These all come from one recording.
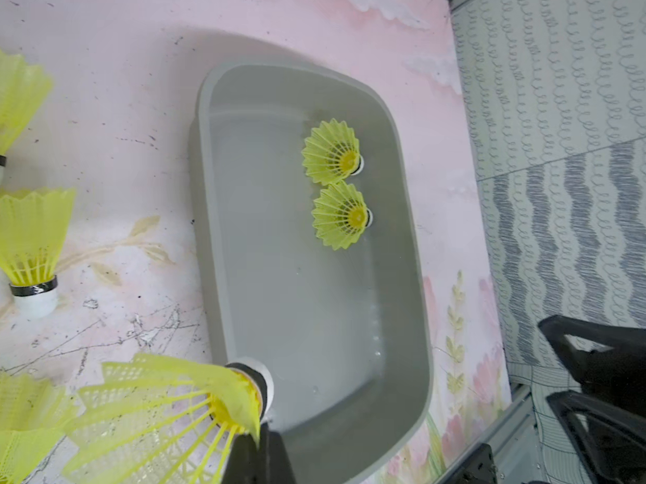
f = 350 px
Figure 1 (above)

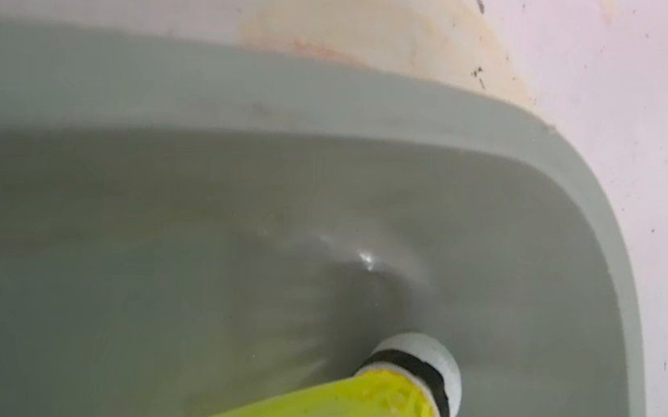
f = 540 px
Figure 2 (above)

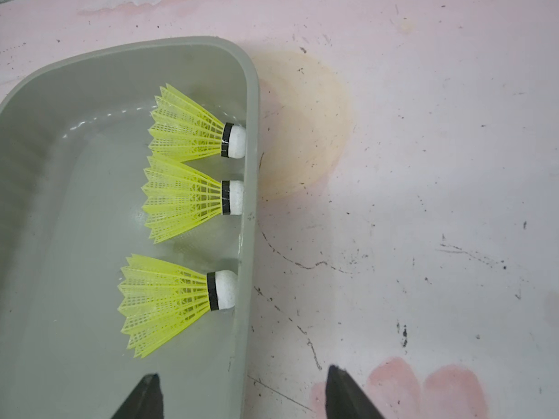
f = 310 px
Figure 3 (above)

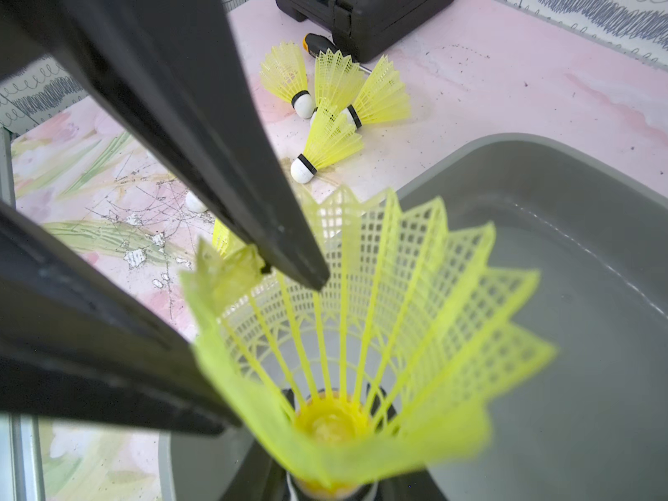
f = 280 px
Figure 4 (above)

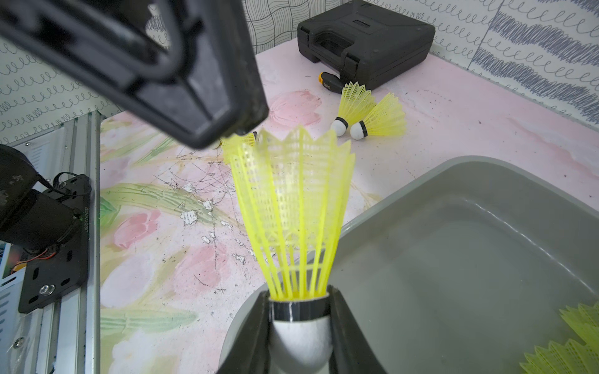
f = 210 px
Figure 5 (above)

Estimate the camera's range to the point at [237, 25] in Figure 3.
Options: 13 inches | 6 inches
13 inches

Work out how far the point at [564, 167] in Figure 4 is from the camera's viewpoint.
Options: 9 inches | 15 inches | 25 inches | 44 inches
9 inches

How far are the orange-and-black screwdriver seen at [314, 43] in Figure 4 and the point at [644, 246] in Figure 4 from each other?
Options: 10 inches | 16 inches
16 inches

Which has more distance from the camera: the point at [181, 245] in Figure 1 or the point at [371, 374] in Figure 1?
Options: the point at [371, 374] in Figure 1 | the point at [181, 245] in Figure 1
the point at [371, 374] in Figure 1

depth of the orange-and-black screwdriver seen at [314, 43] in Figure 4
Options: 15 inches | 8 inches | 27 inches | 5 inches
15 inches

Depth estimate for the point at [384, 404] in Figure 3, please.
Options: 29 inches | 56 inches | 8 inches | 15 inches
8 inches

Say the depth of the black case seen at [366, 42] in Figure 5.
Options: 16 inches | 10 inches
16 inches

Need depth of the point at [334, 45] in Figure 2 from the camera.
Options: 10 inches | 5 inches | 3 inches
5 inches

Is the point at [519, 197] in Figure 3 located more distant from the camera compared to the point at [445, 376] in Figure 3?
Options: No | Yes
Yes

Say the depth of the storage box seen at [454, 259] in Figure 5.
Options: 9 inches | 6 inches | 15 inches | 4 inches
9 inches

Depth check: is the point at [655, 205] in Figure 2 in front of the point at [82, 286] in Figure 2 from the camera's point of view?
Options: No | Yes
No

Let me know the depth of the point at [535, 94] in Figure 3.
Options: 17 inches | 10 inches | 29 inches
10 inches

